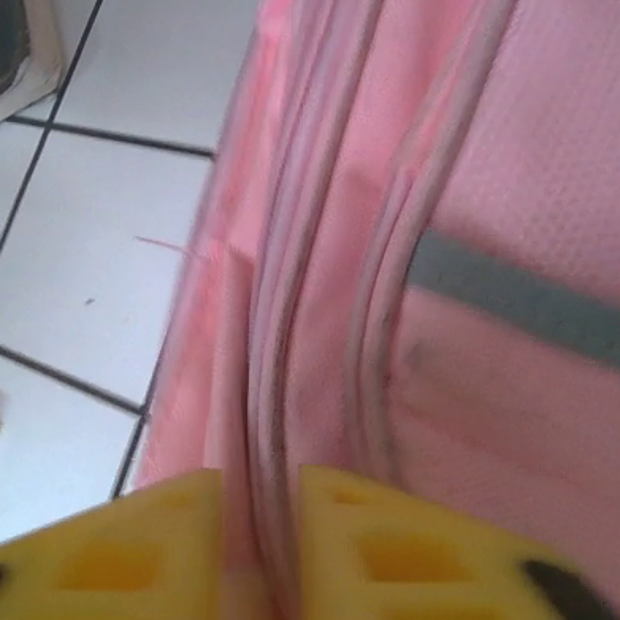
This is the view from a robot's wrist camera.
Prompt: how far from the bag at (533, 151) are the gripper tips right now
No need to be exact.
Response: 0.08 m.

